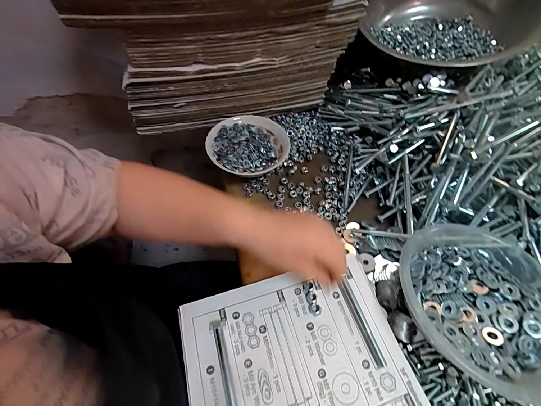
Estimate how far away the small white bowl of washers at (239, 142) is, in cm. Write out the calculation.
Endpoints: (204, 144), (290, 144)
Actual size ≈ 16.0 cm
Apparent size = 290 - 204 = 86 px
Focal length ≈ 260 px
Distance = focal length × actual size / apparent size = 260 × 16.0 / 86 = 48.4 cm
